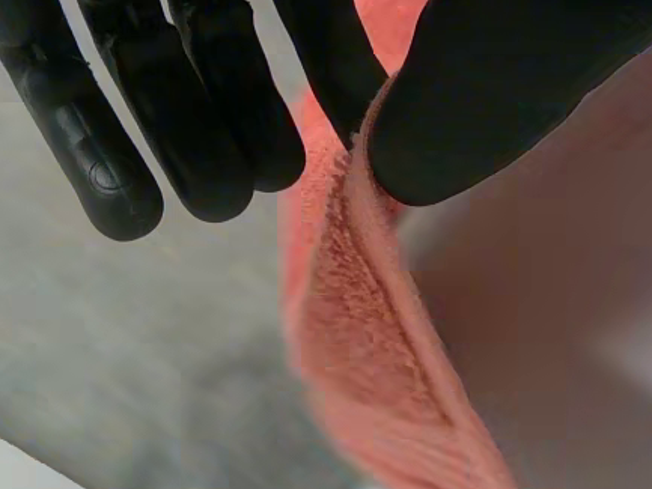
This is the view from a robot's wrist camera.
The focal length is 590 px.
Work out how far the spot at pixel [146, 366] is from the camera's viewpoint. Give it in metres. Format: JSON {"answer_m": 0.599}
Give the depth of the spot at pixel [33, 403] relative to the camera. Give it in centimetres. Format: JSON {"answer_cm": 57.7}
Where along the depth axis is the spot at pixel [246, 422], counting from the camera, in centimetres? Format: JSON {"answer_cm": 35.4}
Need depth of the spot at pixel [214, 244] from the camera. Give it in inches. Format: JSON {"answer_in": 23.6}
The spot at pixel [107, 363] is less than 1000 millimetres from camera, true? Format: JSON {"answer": true}
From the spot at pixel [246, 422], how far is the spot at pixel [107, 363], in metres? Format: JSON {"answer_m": 0.293}
